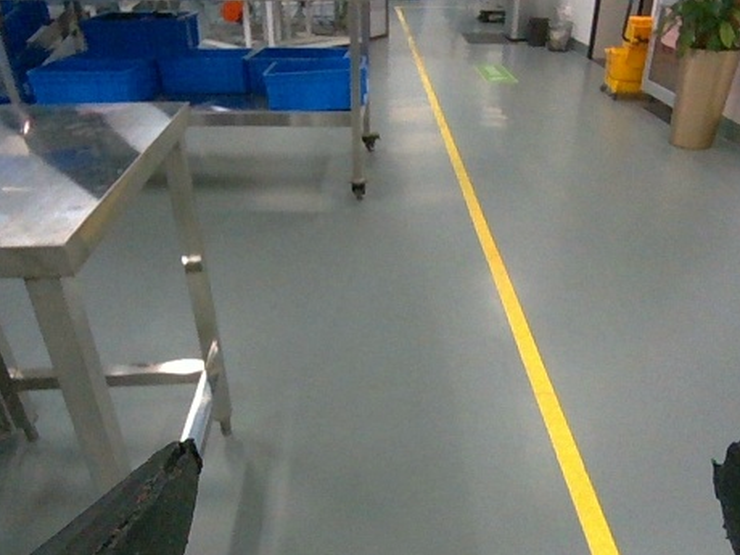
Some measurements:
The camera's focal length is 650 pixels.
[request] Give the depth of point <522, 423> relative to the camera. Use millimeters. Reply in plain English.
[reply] Point <522, 423> sits about 1588 millimeters away.
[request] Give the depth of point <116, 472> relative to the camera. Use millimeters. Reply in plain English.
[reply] Point <116, 472> sits about 840 millimeters away.
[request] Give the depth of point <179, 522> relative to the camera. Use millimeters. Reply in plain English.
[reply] Point <179, 522> sits about 92 millimeters away.
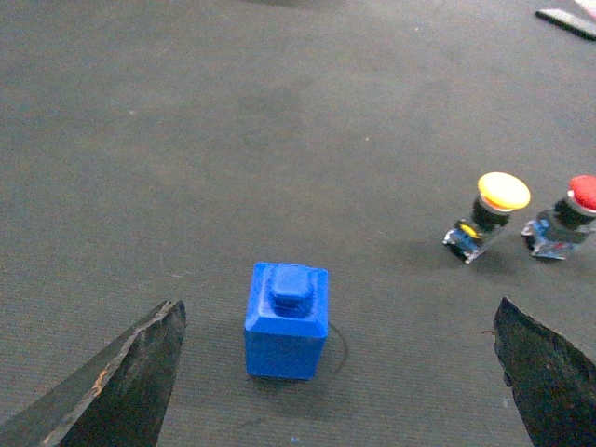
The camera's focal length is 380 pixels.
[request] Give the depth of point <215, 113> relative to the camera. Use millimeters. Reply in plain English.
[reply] Point <215, 113> sits about 462 millimeters away.
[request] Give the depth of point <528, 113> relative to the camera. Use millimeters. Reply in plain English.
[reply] Point <528, 113> sits about 564 millimeters away.
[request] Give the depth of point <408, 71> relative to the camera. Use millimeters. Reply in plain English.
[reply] Point <408, 71> sits about 614 millimeters away.
